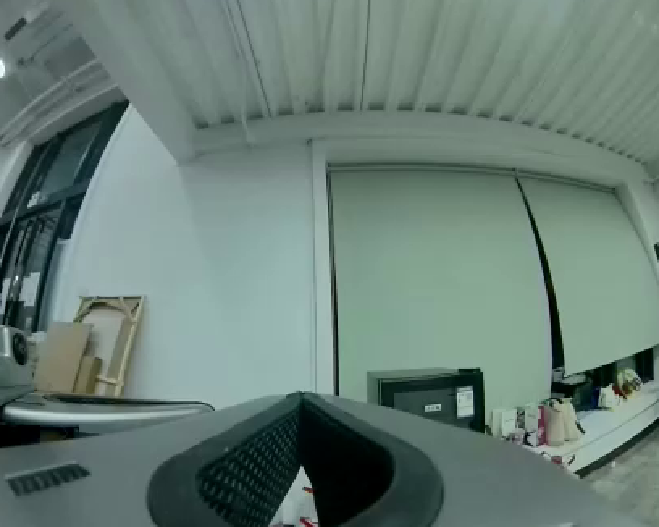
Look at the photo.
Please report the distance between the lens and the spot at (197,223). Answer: Its depth is about 168.8 centimetres.
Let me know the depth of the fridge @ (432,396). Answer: I'd estimate 77.6 centimetres.
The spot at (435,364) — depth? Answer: Roughly 151.4 centimetres.
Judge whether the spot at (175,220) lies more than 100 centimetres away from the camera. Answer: yep
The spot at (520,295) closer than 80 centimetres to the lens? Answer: nope
